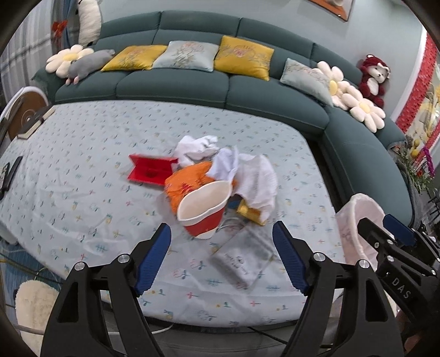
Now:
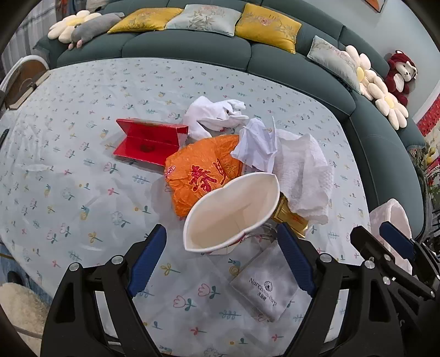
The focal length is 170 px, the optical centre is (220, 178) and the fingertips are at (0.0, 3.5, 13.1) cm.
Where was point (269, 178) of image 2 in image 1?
[225, 184]
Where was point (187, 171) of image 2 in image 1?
[179, 186]
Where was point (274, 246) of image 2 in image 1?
[241, 232]
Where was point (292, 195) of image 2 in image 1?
[249, 196]
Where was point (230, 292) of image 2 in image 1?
[213, 264]
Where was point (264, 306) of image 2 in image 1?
[237, 273]
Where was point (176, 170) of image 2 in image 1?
[172, 186]
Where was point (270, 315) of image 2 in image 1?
[244, 281]
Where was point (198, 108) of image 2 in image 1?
[184, 145]
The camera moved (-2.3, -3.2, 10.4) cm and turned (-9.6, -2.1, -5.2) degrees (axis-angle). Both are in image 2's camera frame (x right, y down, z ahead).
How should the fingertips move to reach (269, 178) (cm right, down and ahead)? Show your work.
Match in image 1: (225, 184)
Lens distortion: small
Without the rotation = (225, 184) rotated by (9.6, 2.1, 5.2) degrees = (232, 156)
Parallax in x = 232 - 269 = -37 px
Pixels from centre = 232 - 220 = 12 px
Depth = (focal length × move right - pixels from centre × move ahead) / parallax = (170 × (-2.3) - 12 × 10.4) / (-37) = (-391 - 124.8) / (-37) = -515.8 / (-37) = 13.9 cm
Right of the camera = (x - centre x) × depth / focal length = (269 - 220) × 13.9 / 170 = 4.0 cm
Down from the camera = (y - centre y) × depth / focal length = (178 - 178) × 13.9 / 170 = 0.0 cm
From the fingertips = (right, down, depth) - fingertips = (4.0, 0.0, 13.9) - (0.0, 3.5, 13.1) = (4.0, -3.5, 0.8) cm
Would closing now pinch that exact spot? no
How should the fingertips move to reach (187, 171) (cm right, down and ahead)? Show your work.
Match in image 1: (179, 186)
Lens distortion: small
Without the rotation = (179, 186) rotated by (9.6, 2.1, 5.2) degrees = (186, 154)
Parallax in y = 154 - 171 = -17 px
Pixels from centre = 154 - 178 = -24 px
Depth = (focal length × move down - pixels from centre × move ahead) / parallax = (170 × (-3.2) - (-24) × 10.4) / (-17) = (-544 - (-249.6)) / (-17) = -294.4 / (-17) = 17.3 cm
Right of the camera = (x - centre x) × depth / focal length = (187 - 220) × 17.3 / 170 = -3.4 cm
Down from the camera = (y - centre y) × depth / focal length = (171 - 178) × 17.3 / 170 = -0.7 cm
From the fingertips = (right, down, depth) - fingertips = (-3.4, -0.7, 17.3) - (0.0, 3.5, 13.1) = (-3.4, -4.2, 4.2) cm
Would closing now pinch that exact spot? no
